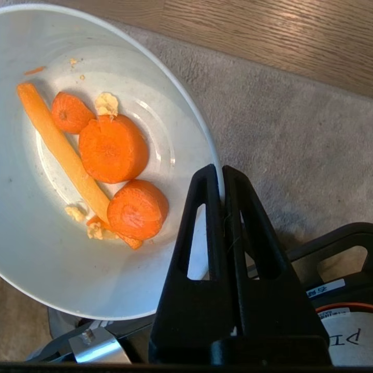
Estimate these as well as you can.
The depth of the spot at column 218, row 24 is 67.4 cm.
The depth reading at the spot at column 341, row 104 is 66.1 cm.
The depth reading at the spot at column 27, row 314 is 100.0 cm.
